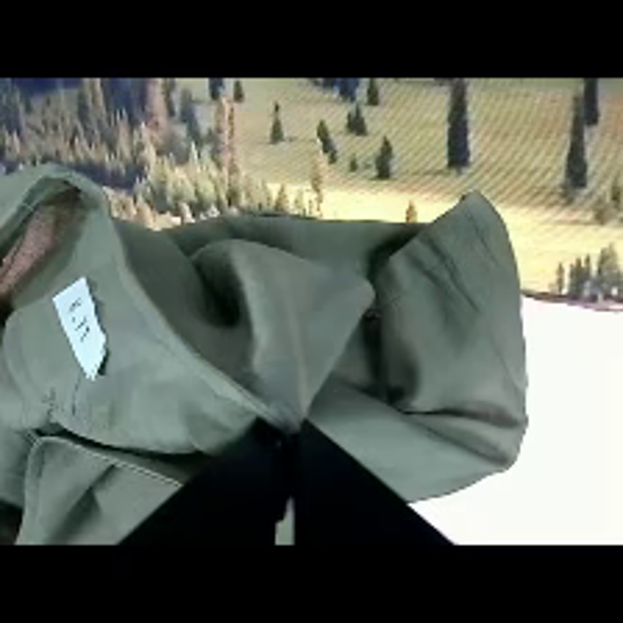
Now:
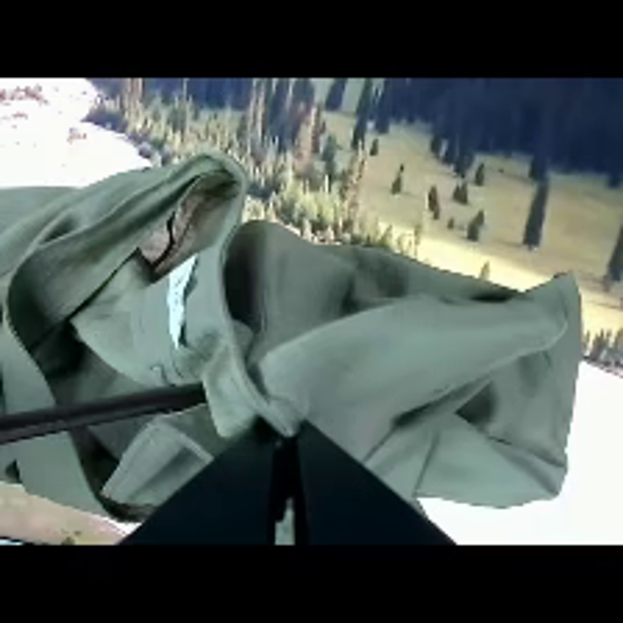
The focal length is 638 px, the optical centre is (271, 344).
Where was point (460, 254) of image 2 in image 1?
[374, 199]
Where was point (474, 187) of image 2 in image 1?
[369, 110]
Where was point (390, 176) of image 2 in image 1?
[266, 122]
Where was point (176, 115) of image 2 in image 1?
[7, 112]
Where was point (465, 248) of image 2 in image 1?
[379, 191]
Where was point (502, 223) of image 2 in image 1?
[415, 148]
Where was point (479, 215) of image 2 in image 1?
[384, 144]
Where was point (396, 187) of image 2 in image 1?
[276, 134]
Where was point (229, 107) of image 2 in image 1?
[61, 86]
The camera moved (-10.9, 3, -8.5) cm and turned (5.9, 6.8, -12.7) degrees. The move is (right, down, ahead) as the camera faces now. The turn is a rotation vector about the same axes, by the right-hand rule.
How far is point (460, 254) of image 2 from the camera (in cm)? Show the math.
Match in image 1: (374, 199)
Lens distortion: small
Corrected for the turn = (374, 199) rotated by (-5.9, -6.8, 12.7) degrees = (318, 285)
Parallax in x = 318 − 460 = -142 px
Pixels from centre = 318 − 271 = 47 px
Depth = (focal length × move right − pixels from centre × move ahead) / parallax = (638 × (-10.9) − 47 × (-8.5)) / (-142) = (-6954.2 − (-399.5)) / (-142) = -6554.7 / (-142) = 46.2 cm
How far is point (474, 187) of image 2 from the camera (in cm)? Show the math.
Match in image 1: (369, 110)
Lens distortion: small
Corrected for the turn = (369, 110) rotated by (-5.9, -6.8, 12.7) degrees = (331, 202)
Parallax in x = 331 − 474 = -143 px
Pixels from centre = 331 − 271 = 60 px
Depth = (focal length × move right − pixels from centre × move ahead) / parallax = (638 × (-10.9) − 60 × (-8.5)) / (-143) = (-6954.2 − (-510)) / (-143) = -6444.2 / (-143) = 45.1 cm
